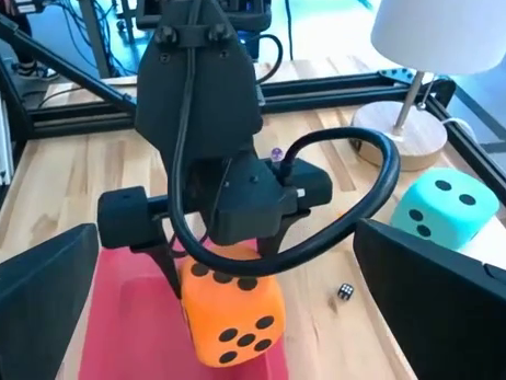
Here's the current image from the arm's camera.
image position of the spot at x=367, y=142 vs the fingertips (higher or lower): Higher.
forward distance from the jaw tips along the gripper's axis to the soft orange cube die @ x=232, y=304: 9.5 centimeters.
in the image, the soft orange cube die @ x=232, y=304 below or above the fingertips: Below.
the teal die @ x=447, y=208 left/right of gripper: Right.
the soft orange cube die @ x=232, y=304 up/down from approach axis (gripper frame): 10.2 centimeters down.
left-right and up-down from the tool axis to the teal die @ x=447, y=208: 26.5 centimeters right / 11.1 centimeters down.
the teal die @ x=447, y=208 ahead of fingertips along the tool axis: 26.4 centimeters.
